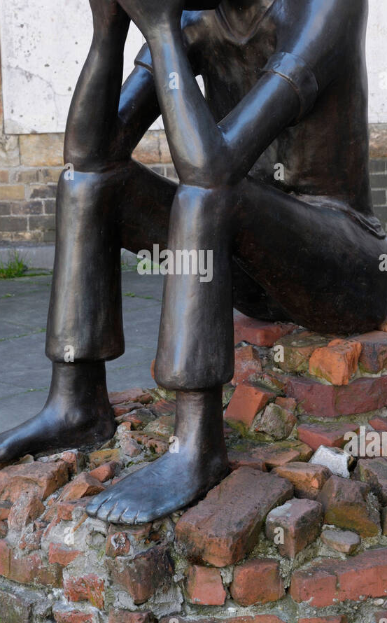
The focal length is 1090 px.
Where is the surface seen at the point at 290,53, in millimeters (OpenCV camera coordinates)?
(247, -661, 2798)

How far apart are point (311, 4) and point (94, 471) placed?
137 cm

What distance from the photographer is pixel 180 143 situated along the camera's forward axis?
8.57 ft

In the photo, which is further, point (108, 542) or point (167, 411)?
point (167, 411)

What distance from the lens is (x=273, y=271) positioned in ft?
9.48

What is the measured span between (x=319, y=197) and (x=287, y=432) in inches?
26.8

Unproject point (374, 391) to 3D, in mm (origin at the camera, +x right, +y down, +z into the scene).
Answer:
(517, 229, 3136)

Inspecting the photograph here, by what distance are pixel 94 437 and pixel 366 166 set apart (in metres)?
1.12

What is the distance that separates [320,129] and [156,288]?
14.2ft

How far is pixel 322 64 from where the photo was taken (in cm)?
284

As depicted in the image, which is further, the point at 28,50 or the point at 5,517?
the point at 28,50

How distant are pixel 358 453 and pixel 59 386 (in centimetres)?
86

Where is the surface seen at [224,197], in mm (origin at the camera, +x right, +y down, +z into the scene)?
(76, -274, 2631)

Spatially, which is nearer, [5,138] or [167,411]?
[167,411]

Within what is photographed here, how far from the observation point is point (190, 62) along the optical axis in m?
3.22

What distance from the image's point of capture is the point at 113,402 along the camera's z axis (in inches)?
137

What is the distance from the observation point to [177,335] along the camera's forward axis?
2.65 m

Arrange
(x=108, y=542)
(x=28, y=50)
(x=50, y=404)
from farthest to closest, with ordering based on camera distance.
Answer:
(x=28, y=50)
(x=50, y=404)
(x=108, y=542)

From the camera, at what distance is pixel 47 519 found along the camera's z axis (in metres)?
2.82

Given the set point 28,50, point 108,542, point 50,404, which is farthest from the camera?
point 28,50

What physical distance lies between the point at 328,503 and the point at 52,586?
718 mm

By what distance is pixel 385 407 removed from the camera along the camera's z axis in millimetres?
3198

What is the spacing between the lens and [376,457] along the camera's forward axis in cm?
298
